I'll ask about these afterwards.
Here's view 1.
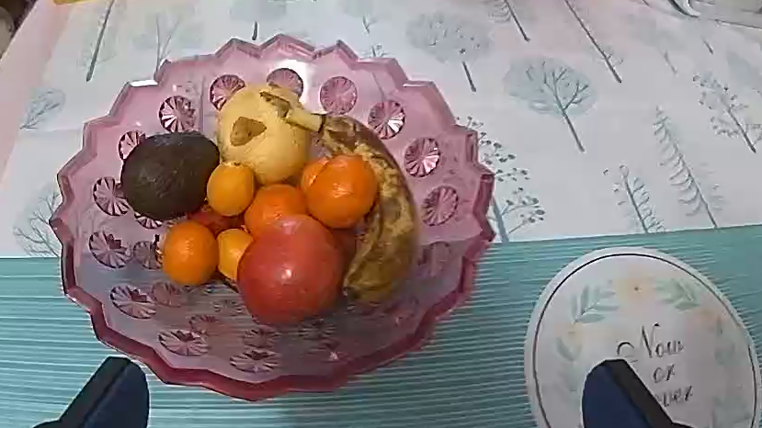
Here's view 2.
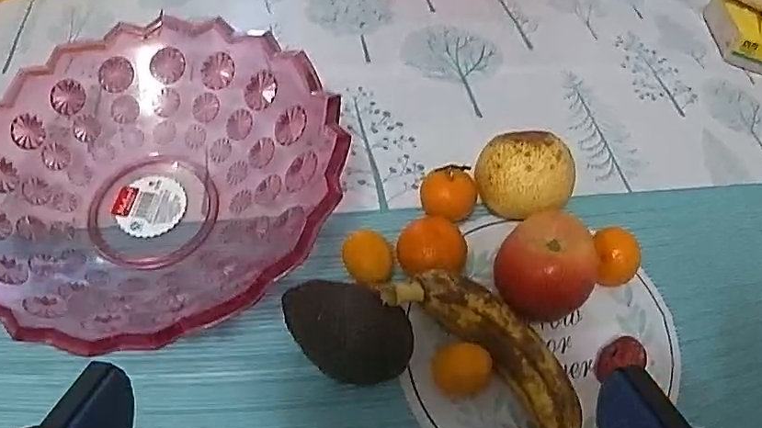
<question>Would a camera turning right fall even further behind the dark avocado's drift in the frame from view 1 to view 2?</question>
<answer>No.</answer>
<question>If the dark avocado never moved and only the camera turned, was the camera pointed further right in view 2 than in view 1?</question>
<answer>No.</answer>
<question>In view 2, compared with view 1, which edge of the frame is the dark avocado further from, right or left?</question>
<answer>Left.</answer>
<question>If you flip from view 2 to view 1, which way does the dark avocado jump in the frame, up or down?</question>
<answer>Up.</answer>
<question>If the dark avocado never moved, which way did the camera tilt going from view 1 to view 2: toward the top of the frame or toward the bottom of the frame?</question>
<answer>Toward the top of the frame.</answer>
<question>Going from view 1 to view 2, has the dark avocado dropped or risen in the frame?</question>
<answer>Dropped.</answer>
